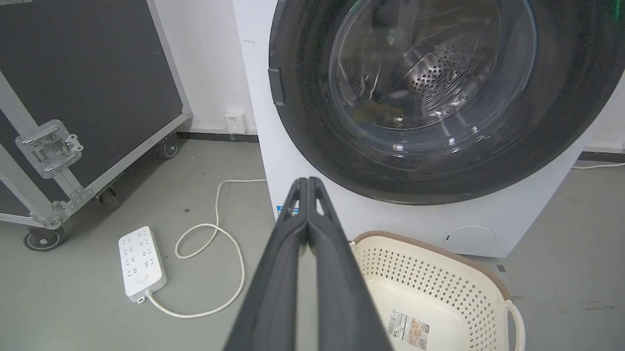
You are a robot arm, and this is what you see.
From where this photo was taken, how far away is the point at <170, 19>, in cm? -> 94.5
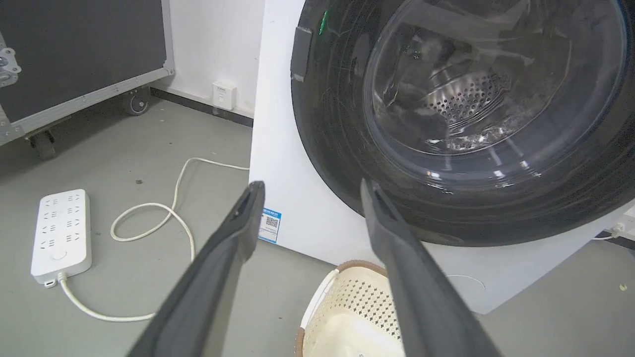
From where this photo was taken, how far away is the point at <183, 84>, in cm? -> 107.0
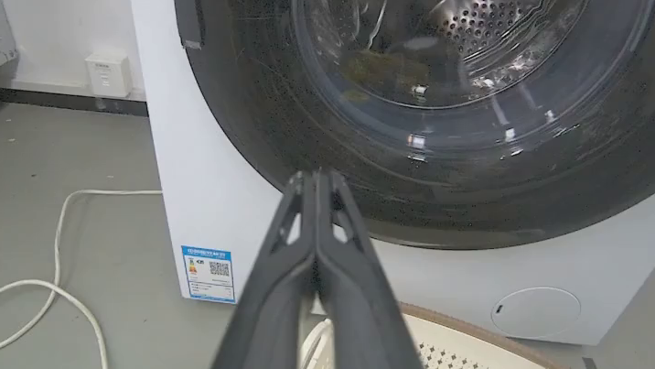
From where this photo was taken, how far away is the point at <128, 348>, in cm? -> 64.0
